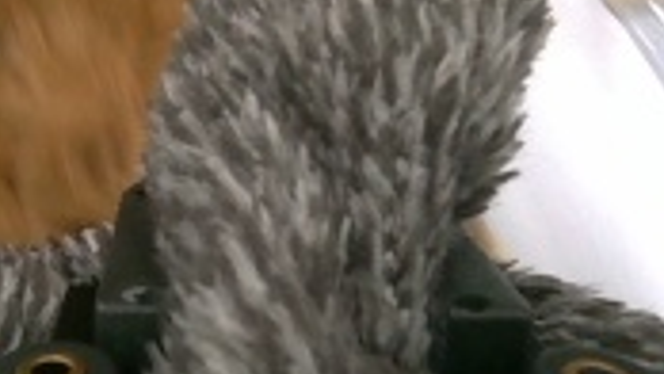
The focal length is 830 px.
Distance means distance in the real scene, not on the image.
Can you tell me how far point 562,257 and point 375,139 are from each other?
0.17 m

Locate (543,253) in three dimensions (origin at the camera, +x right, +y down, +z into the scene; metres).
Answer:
(0.057, 0.019, 0.243)

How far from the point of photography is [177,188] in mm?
82

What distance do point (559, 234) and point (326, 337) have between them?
0.18 meters

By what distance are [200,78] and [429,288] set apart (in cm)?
3.2

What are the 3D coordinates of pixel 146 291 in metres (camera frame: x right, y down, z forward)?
(-0.018, 0.010, 0.079)

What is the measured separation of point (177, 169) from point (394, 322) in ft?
0.09

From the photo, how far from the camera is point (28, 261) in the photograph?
3.81 inches

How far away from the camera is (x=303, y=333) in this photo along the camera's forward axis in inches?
2.82

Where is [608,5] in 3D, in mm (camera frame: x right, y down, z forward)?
(87, -58, 283)

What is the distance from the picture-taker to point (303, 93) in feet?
0.27

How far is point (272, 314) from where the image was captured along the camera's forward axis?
7.2cm

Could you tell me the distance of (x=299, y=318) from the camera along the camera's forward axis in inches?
2.85

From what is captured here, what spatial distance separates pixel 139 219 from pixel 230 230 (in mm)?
19

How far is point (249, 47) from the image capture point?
0.281 feet

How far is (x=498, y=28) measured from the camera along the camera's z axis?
0.278ft

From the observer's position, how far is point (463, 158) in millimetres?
85
